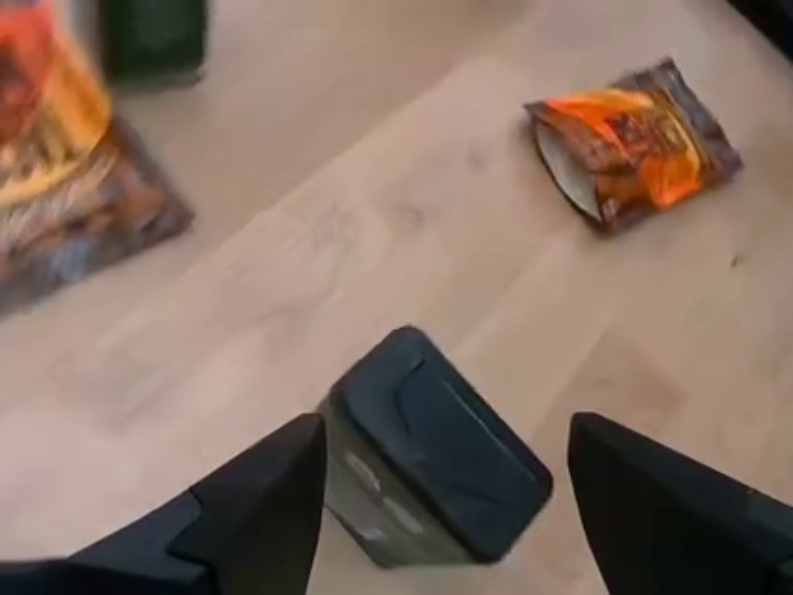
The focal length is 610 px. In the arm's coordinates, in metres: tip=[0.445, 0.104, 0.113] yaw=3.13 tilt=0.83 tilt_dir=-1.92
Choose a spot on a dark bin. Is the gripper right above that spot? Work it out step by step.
Dark bin: at (438, 493)
Spot straight below the gripper: (300, 528)
Gap right in the image ≈ 0.015 m
Gap up in the image ≈ -0.001 m
Image right, in the arm's axes = (cos(yaw), sin(yaw)) = (cos(3.13), sin(3.13)) = (-1.000, 0.012)
Image up, in the arm's axes = (-sin(yaw), cos(yaw)) = (-0.012, -1.000)
Move = gap right × image right + gap up × image up = 0.015 × (-1.000, 0.012) + (-0.001) × (-0.012, -1.000) = (-0.015, 0.001) m
Goal = tip + move = (0.445, 0.104) + (-0.015, 0.001) = (0.430, 0.105) m
Length of the move = √((-0.015)² + 0.001²) = 0.015 m
Lined up (within 0.02 m)? 0.015 < 0.02, so yes
